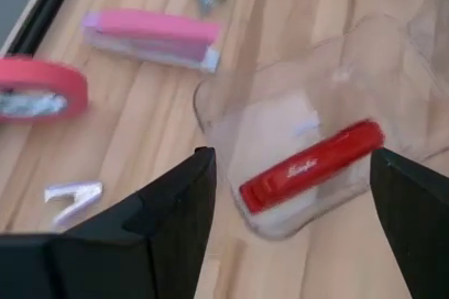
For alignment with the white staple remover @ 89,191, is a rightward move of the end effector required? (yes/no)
no
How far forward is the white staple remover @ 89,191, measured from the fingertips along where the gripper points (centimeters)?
23.3
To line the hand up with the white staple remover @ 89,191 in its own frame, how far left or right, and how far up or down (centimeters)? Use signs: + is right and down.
-20.1, 16.6
